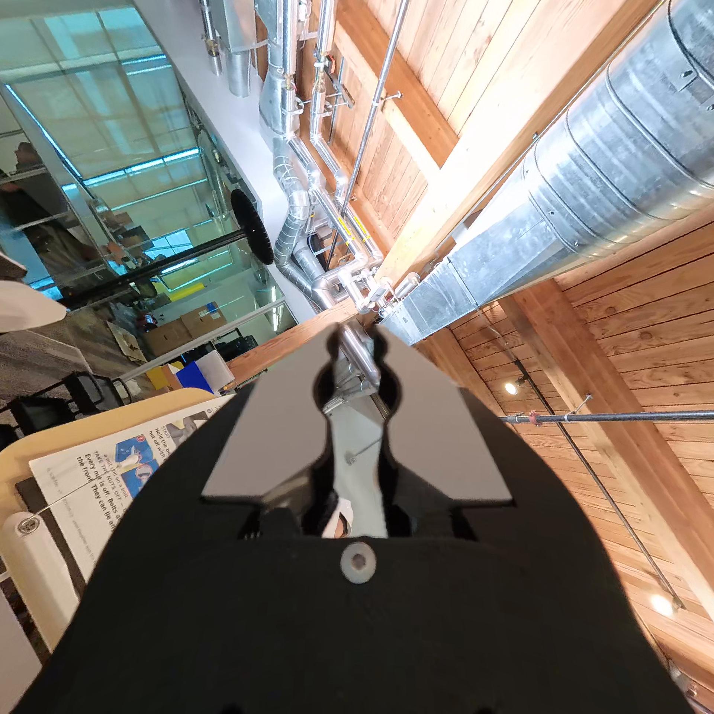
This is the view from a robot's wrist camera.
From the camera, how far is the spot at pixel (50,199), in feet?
11.5 ft
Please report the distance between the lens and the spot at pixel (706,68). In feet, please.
2.1 ft
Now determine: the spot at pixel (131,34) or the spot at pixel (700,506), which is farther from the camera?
The spot at pixel (131,34)
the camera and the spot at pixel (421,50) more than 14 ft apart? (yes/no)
No
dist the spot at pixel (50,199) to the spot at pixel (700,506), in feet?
21.6 ft
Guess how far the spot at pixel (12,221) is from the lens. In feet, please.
11.1 ft
